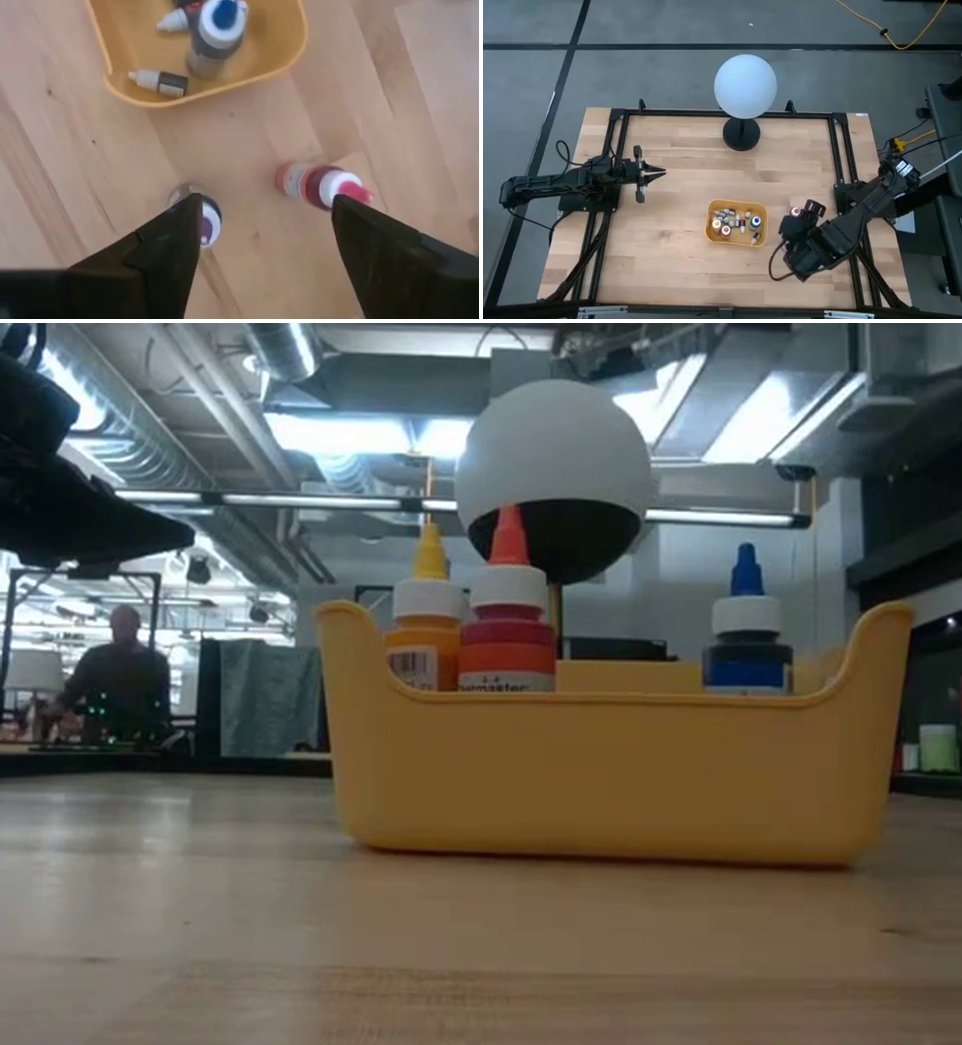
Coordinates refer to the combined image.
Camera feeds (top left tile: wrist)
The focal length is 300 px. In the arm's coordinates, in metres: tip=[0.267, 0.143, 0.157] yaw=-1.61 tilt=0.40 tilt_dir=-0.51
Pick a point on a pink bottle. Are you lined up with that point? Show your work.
Pink bottle: at (324, 187)
Where the gripper would land: (222, 177)
Offset right in the image ≈ 0.061 m
Offset up in the image ≈ -0.001 m
Image right, in the arm's axes = (cos(yaw), sin(yaw)) = (cos(-1.61), sin(-1.61)) = (-0.039, -0.999)
Image up, in the arm's axes = (-sin(yaw), cos(yaw)) = (0.999, -0.039)
Move = offset right × image right + offset up × image up = 0.061 × (-0.039, -0.999) + (-0.001) × (0.999, -0.039) = (-0.003, -0.061) m
Goal = tip + move = (0.267, 0.143) + (-0.003, -0.061) = (0.264, 0.082) m
Distance to move = √((-0.003)² + (-0.061)²) = 0.061 m
Lined up (within 0.02 m)? 0.061 ≥ 0.02, so no
